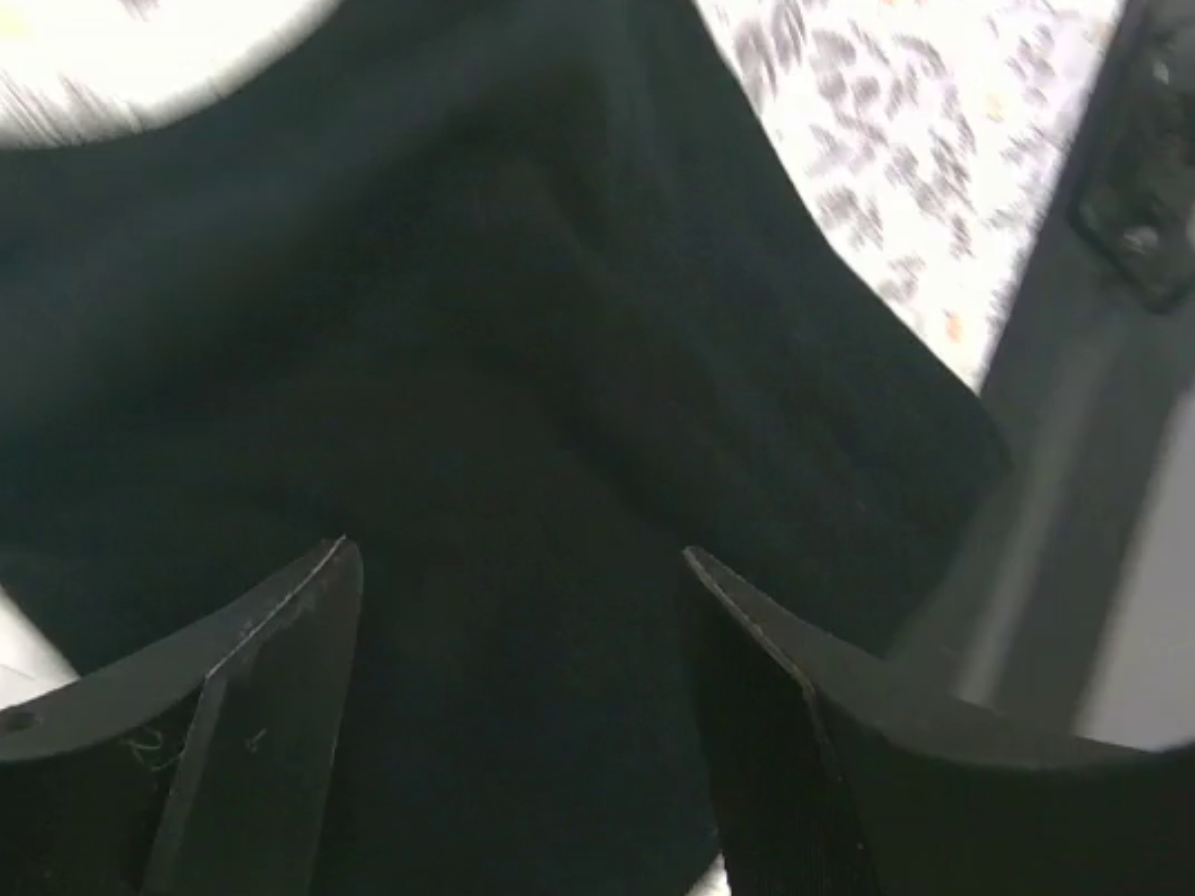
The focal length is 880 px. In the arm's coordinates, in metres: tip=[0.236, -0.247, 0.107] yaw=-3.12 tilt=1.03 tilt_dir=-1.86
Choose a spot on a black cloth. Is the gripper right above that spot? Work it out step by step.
Black cloth: at (482, 299)
Spot straight below the gripper: (388, 553)
Error right in the image ≈ 0.022 m
Error up in the image ≈ 0.063 m
Image right, in the arm's axes = (cos(yaw), sin(yaw)) = (cos(-3.12), sin(-3.12)) = (-1.000, -0.022)
Image up, in the arm's axes = (-sin(yaw), cos(yaw)) = (0.022, -1.000)
Move = error right × image right + error up × image up = 0.022 × (-1.000, -0.022) + 0.063 × (0.022, -1.000) = (-0.021, -0.063) m
New position = tip + move = (0.236, -0.247) + (-0.021, -0.063) = (0.215, -0.310) m
Length of the move = √((-0.021)² + (-0.063)²) = 0.066 m
Lined up (within 0.02 m)? 0.066 ≥ 0.02, so no
